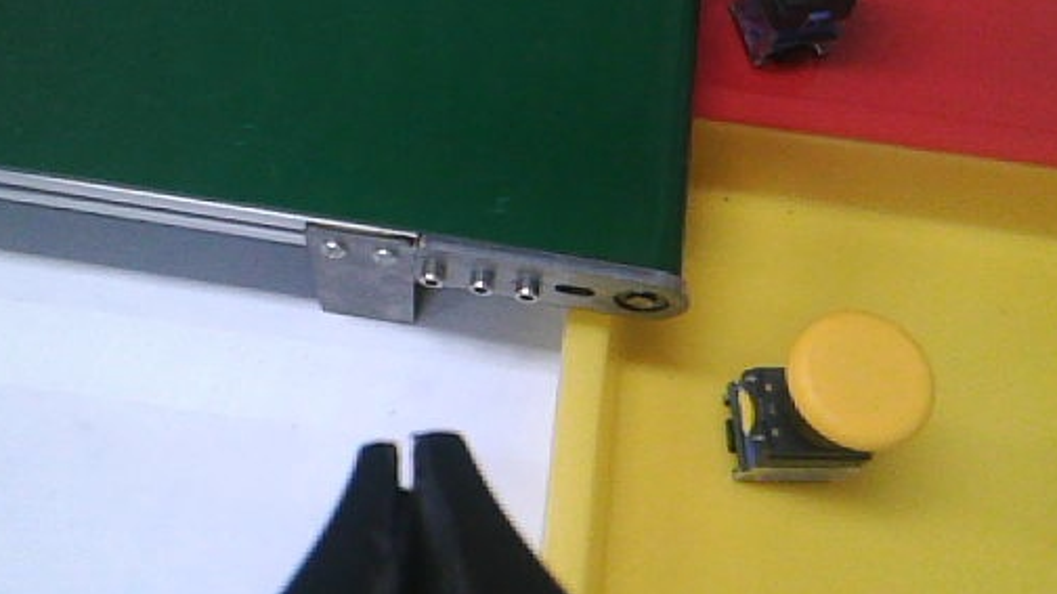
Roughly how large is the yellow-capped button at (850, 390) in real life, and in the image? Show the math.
Actual size ≈ 3.7 cm
Endpoints: (814, 427), (906, 335)
Size in the image = √((906 - 814)² + (427 - 335)²) = 130 px
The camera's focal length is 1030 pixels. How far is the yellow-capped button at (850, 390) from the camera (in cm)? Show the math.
Depth = focal length · actual size / size in the image = 1030 · 3.7 / 130 = 29.3 cm
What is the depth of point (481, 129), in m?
0.32
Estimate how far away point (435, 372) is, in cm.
35.8
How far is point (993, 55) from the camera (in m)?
0.41
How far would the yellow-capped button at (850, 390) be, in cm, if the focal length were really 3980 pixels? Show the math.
Depth = focal length · actual size / size in the image = 3980 · 3.7 / 130 = 113.3 cm
